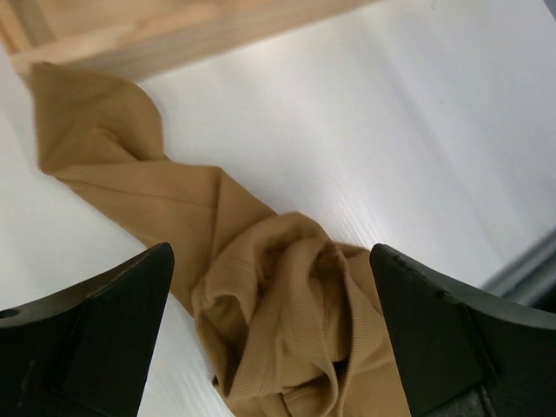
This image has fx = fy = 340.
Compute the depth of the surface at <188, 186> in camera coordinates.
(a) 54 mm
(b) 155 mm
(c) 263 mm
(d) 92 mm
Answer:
c
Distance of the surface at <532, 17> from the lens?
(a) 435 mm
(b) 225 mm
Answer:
a
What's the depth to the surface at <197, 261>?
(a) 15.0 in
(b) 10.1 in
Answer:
b
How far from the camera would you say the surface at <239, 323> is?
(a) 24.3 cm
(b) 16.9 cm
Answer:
a
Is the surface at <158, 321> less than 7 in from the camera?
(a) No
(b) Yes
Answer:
b
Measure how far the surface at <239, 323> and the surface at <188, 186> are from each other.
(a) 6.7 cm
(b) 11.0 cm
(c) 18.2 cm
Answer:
b
